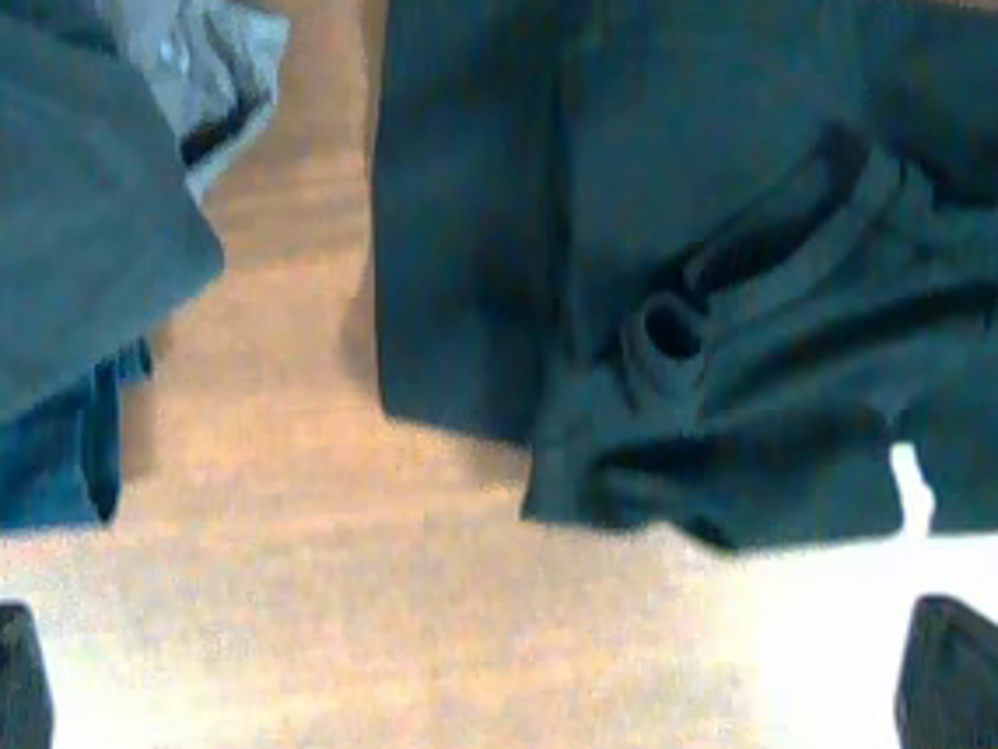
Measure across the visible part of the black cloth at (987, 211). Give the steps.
Real size ≈ 18.6 cm
Edge pixels: (987, 15), (987, 526)
Size in pixels = 526 − 15 = 511 px
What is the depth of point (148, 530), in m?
0.412
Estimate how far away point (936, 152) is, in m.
0.402
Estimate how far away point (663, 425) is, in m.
0.390
